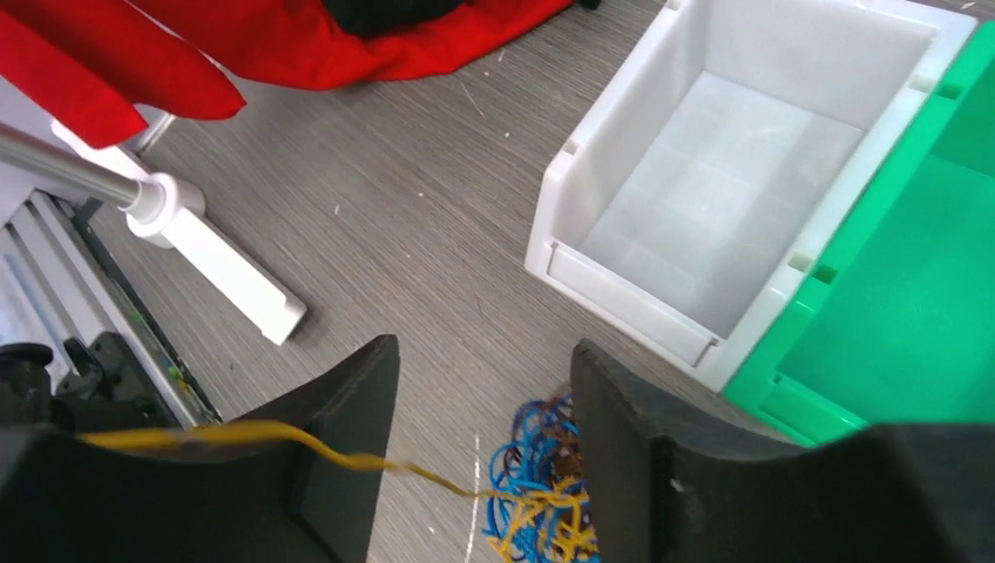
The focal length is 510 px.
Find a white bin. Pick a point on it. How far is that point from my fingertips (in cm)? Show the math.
Where the fingertips would meet: at (481, 349), depth: about 14.9 cm
White bin: at (713, 167), depth: about 29.8 cm
Forward = object depth - fingertip depth = 29.8 - 14.9 = 14.9 cm
Right of the fingertips: about 13.4 cm
Down from the fingertips: about -8.9 cm
Straight-line distance = sqrt(forward^2 + right^2 + down^2) = sqrt(14.9^2 + 13.4^2 + (-8.9)^2) = 21.9 cm
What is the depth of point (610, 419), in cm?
10.0
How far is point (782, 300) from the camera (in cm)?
20.0
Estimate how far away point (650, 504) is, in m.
0.07
